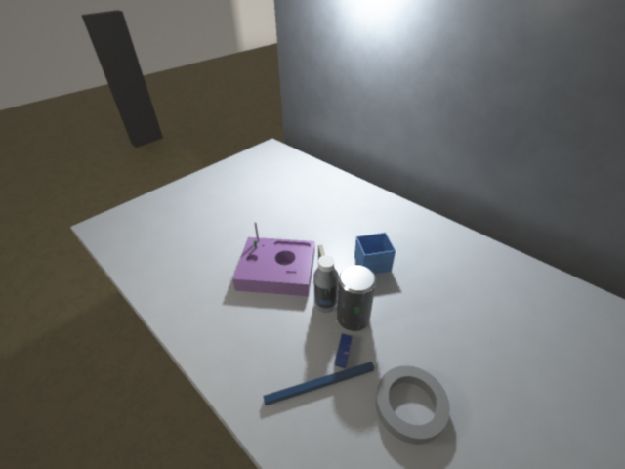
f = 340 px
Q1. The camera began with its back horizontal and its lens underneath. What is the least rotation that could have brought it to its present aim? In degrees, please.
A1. 49

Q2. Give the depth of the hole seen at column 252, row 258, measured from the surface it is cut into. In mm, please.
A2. 10

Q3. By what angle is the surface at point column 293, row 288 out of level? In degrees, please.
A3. 89

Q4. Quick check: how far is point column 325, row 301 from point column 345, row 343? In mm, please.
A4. 89

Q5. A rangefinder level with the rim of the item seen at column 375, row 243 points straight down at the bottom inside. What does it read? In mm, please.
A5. 63

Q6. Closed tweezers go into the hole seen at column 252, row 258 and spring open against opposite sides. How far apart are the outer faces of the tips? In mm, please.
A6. 26

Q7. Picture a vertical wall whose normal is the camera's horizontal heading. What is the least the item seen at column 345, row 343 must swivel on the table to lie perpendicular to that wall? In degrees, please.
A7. 17

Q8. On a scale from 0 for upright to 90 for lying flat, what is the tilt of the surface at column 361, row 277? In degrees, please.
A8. 90

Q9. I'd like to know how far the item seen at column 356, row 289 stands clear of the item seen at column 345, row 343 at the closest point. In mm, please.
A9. 17

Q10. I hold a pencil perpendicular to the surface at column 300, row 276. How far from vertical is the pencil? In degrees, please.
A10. 1

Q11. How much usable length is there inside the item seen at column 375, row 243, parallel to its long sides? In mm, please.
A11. 67

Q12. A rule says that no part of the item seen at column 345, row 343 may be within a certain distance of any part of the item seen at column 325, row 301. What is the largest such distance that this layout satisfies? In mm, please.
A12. 63

